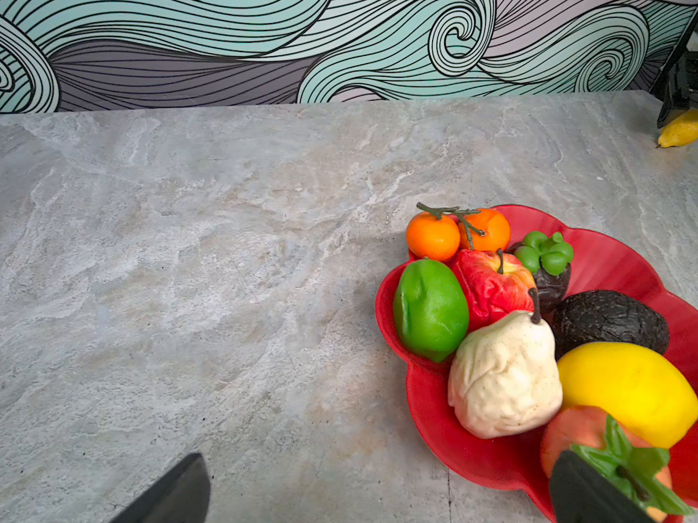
> To slide the avocado at pixel (595,316) away from the centre of the photo, which side of it should you push on, left or right?
left
> If the robot was trying to centre the avocado at pixel (595,316), did its aim overshoot to the right?
no
